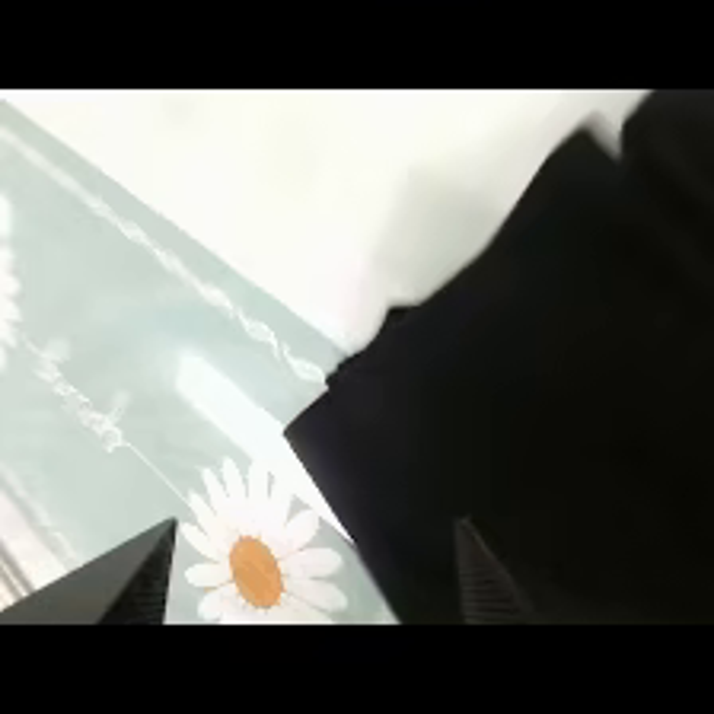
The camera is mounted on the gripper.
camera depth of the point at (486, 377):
0.277 metres
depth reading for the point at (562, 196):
0.245 metres
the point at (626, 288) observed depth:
0.239 metres
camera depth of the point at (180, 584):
0.445 metres
